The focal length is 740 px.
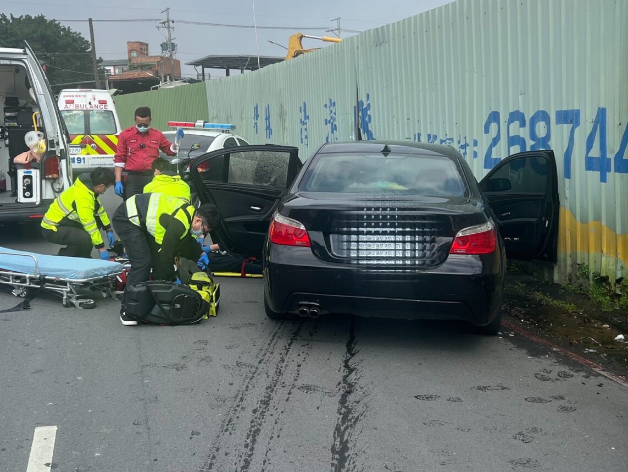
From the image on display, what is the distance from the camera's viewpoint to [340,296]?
5062 millimetres

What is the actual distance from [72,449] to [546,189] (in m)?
4.49

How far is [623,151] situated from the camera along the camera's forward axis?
6226mm

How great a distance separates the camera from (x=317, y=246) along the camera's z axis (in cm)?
511

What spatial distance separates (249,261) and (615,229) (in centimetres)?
366

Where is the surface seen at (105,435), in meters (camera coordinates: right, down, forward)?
(-1.10, 1.05, 3.93)

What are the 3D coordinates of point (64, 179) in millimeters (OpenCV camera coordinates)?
(-3066, -699, 8958)

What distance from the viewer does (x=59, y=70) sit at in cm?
6135

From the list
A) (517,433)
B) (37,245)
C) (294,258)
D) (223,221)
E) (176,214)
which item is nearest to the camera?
(517,433)

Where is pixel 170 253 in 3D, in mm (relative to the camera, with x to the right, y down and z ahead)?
(-1206, 142, 6160)

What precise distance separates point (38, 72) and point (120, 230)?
375 cm

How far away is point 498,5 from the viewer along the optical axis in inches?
304

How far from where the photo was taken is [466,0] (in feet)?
27.2

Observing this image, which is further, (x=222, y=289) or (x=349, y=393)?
(x=222, y=289)

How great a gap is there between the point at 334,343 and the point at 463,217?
1384 mm

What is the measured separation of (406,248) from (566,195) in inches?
105

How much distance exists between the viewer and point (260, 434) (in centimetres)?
397

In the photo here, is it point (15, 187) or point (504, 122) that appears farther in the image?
point (15, 187)

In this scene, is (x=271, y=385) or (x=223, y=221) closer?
(x=271, y=385)

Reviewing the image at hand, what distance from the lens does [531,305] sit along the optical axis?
6.76 metres

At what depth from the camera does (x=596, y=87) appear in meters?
6.48

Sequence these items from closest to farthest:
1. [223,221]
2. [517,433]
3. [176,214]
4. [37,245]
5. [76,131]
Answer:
[517,433]
[176,214]
[223,221]
[37,245]
[76,131]

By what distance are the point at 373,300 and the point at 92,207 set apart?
144 inches
